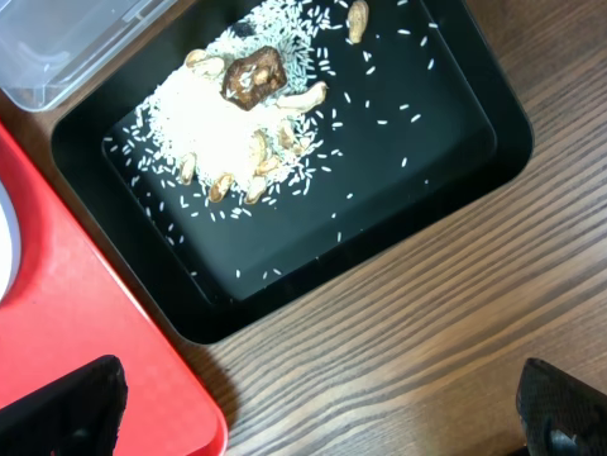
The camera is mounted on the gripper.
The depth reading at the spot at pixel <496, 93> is 0.233 meters.
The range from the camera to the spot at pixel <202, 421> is 0.365 meters.
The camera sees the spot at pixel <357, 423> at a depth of 0.340 meters.
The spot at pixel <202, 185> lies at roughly 0.307 meters from the camera.
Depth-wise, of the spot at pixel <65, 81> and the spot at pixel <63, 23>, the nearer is the spot at pixel <63, 23>.
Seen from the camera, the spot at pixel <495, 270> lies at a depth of 0.286 meters.
